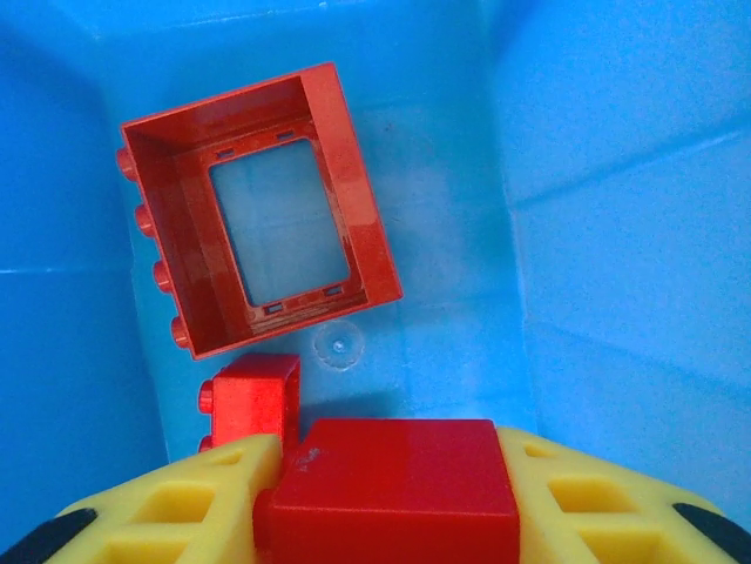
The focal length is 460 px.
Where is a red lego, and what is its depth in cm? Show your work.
Position in the image: (373, 490)
Edge pixels: (264, 491), (512, 491)
Apparent size = 512 - 264 = 248 px
True size: about 3.7 cm
Depth = focal length * true size / apparent size = 460 * 3.7 / 248 = 6.9 cm
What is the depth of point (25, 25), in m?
0.114
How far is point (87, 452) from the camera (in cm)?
11.3
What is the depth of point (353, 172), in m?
0.119
